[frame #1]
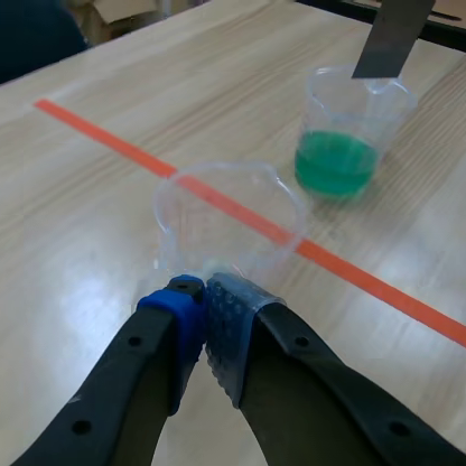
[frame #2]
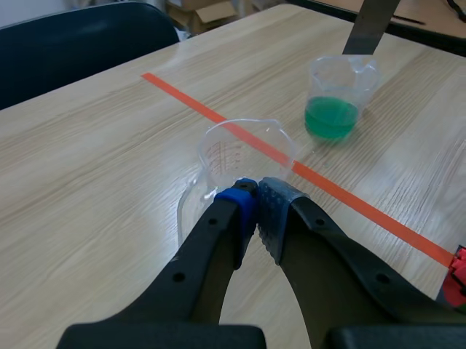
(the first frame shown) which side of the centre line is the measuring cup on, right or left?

Right

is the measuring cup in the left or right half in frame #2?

Right

